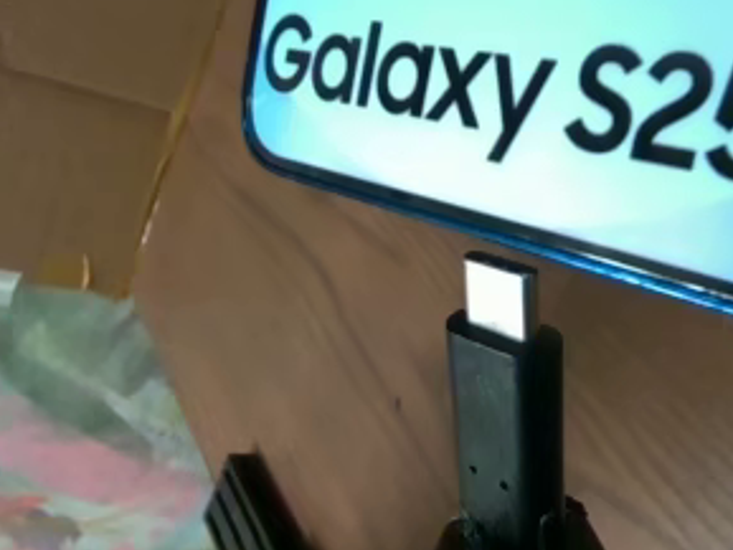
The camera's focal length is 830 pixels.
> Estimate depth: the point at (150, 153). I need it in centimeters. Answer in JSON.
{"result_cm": 86.7}
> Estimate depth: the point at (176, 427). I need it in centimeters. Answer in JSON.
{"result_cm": 105.9}
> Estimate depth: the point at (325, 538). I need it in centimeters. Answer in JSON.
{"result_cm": 52.2}
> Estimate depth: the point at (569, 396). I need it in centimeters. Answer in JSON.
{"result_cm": 36.9}
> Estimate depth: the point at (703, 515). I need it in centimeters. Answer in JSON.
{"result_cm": 30.1}
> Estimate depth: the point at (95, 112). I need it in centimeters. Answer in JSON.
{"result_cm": 82.7}
